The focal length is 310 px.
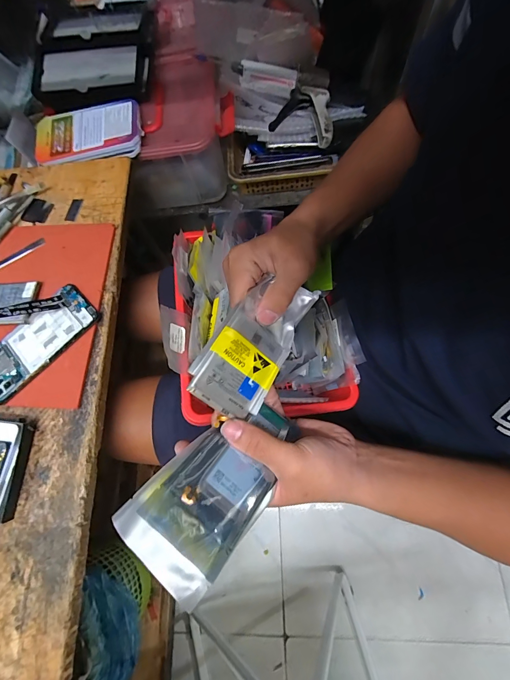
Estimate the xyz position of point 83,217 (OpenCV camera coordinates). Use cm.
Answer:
(-24.5, -17.4, 43.9)

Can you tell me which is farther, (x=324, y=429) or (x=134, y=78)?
(x=134, y=78)

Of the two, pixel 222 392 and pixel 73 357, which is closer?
pixel 222 392

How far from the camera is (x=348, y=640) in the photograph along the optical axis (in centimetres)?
81.5

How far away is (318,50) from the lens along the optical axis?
51.0 cm

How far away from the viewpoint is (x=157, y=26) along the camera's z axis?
0.554 m

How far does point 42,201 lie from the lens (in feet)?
1.485

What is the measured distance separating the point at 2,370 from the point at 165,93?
504 millimetres

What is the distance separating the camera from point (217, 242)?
405 millimetres

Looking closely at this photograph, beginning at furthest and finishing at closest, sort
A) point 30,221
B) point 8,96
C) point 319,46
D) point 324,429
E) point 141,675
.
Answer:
point 141,675 > point 8,96 > point 319,46 > point 30,221 > point 324,429

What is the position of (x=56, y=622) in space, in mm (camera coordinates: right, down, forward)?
(-191, 273, 297)

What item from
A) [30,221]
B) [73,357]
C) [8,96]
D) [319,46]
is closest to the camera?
[73,357]

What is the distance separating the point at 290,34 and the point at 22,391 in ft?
2.042

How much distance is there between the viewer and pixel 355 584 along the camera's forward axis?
823mm

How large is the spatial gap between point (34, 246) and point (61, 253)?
4.3 cm

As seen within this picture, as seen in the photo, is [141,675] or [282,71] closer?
[282,71]

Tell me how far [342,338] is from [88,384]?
0.308 m

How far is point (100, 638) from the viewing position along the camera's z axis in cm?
50.5

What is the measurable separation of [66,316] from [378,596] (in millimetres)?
991

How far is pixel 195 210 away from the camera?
64.1 cm

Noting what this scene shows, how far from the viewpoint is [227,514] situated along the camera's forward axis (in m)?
0.238

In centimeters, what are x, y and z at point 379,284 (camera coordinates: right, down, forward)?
(13.6, -6.0, 33.7)

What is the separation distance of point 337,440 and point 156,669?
873 mm
